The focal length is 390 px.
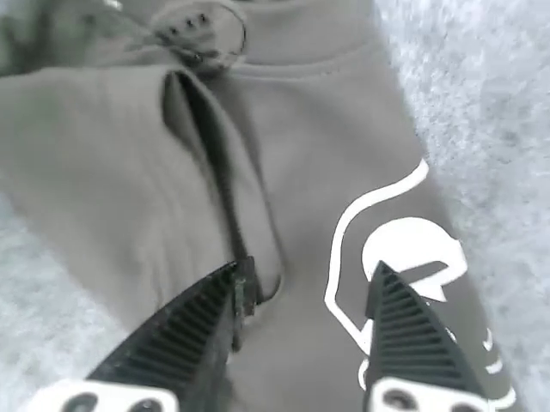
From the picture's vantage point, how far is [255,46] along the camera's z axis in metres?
0.135

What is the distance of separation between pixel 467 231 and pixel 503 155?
0.034 meters

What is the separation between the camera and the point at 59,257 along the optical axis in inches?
6.19

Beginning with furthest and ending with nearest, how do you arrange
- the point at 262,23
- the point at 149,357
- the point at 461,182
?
1. the point at 461,182
2. the point at 262,23
3. the point at 149,357

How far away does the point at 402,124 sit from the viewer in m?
0.149

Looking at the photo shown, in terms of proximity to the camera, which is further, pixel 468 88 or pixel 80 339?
pixel 80 339

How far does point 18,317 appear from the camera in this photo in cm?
16.9

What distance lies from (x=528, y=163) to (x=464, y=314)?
0.068 m

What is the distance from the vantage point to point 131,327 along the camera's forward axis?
16.0cm

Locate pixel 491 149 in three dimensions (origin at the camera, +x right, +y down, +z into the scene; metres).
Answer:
(0.083, -0.023, 0.156)

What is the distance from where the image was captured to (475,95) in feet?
0.483

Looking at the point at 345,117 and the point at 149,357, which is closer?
the point at 149,357

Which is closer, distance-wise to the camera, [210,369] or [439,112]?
[210,369]

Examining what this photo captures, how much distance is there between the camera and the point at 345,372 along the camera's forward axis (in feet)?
0.579

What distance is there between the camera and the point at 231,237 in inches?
5.94

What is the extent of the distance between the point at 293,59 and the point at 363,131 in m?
0.038

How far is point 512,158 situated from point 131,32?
15.1 cm

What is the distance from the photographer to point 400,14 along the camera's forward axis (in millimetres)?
135

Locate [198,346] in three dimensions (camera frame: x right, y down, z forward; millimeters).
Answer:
(-20, 33, 91)

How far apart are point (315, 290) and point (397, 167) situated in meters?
0.061

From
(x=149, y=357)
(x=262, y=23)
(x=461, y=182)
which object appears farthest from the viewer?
(x=461, y=182)

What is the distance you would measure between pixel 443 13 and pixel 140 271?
14.6 cm

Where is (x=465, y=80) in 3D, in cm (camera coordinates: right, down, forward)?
(6.8, -4.7, 14.5)
